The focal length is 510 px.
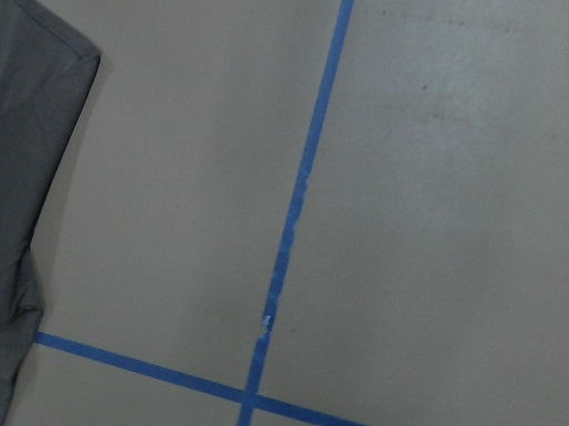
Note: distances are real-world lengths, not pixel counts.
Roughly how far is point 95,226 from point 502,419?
13.36 inches

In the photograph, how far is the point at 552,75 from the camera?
399mm

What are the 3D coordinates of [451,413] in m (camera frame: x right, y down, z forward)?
(0.117, 0.141, 0.362)

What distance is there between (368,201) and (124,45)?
0.827ft

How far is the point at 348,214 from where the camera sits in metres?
0.40

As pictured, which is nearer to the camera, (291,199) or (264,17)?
(291,199)

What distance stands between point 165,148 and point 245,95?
0.263ft

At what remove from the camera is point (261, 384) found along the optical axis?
0.38 m

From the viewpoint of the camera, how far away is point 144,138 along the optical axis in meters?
0.43

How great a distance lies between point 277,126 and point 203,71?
0.08 meters

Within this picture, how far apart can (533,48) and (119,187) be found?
34.5cm

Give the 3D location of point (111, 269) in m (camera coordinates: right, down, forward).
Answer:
(-0.141, 0.046, 0.408)

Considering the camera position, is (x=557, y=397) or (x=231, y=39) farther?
(x=231, y=39)

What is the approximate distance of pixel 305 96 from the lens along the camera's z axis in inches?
16.45

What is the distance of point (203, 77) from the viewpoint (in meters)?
0.43

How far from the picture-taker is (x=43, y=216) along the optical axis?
0.42m

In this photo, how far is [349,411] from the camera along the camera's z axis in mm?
369

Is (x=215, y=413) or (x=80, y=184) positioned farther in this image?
(x=80, y=184)

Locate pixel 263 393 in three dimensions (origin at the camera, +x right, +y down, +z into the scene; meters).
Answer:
(-0.016, 0.135, 0.377)

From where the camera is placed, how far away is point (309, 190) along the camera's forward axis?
40.3 cm

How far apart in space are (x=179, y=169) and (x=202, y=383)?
17.1 cm
